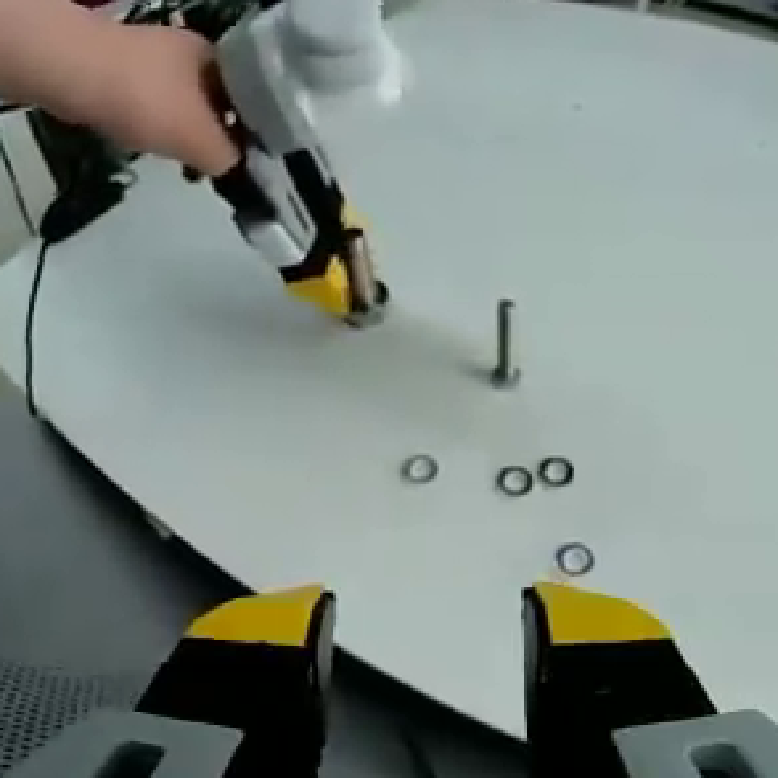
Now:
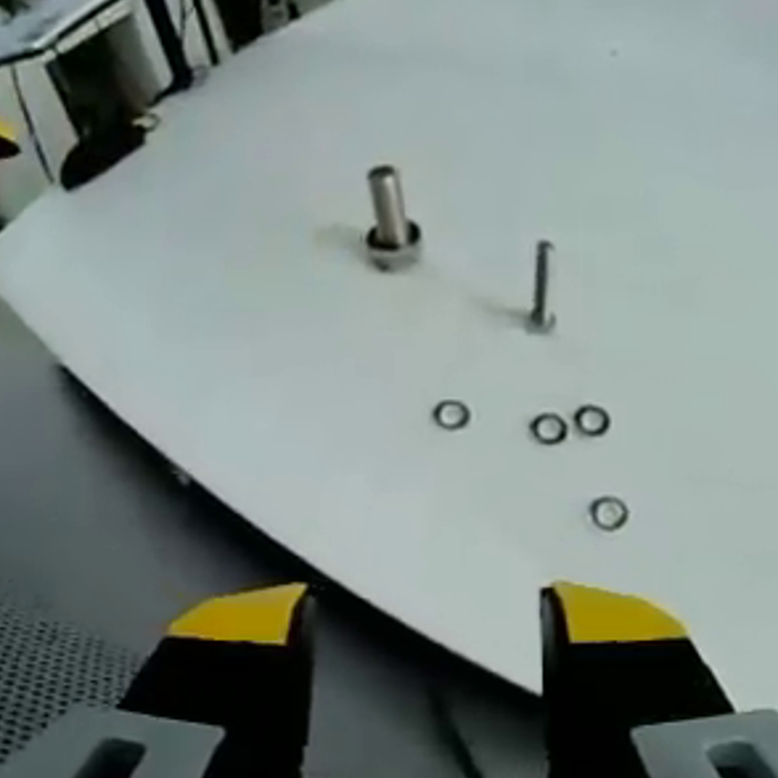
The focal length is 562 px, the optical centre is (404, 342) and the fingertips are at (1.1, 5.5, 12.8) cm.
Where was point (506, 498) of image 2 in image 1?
[475, 550]
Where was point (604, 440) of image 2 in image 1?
[569, 490]
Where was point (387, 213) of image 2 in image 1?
[356, 273]
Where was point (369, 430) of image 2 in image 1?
[338, 487]
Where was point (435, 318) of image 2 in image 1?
[403, 376]
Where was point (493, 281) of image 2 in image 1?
[459, 339]
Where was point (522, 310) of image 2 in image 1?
[487, 367]
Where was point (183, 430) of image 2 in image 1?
[160, 485]
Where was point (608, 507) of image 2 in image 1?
[574, 554]
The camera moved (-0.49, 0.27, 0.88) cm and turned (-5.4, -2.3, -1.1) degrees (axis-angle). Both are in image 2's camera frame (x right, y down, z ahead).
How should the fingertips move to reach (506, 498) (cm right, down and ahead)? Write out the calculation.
Same point in image 1: (475, 550)
Lens distortion: small
With the camera's turn undone = (475, 550) rotated by (5.4, 2.3, 1.1) degrees = (492, 494)
Parallax in x = 492 − 506 = -14 px
Pixels from centre = 492 − 404 = 88 px
Depth = (focal length × move right − pixels from centre × move ahead) ÷ parallax = (562 × (-0.49) − 88 × 0.88) ÷ (-14) = (-275.38 − 77.44) ÷ (-14) = -352.82 ÷ (-14) = 25.2 cm
Right of the camera ≈ 4.7 cm
Down from the camera ≈ 7.3 cm
From the fingertips = (right, down, depth) − fingertips = (4.7, 7.3, 25.2) − (1.1, 5.5, 12.8) = (3.6, 1.8, 12.4) cm
Between the fingers? no
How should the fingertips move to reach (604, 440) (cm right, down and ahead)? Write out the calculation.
Same point in image 1: (569, 490)
Lens distortion: too large to triangulate
Estimated depth ≈ 26.6 cm
Right of the camera ≈ 10.0 cm
Down from the camera ≈ 4.9 cm
From the fingertips = (right, down, depth) − fingertips = (10.0, 4.9, 26.6) − (1.1, 5.5, 12.8) = (8.9, -0.6, 13.8) cm
Between the fingers? no
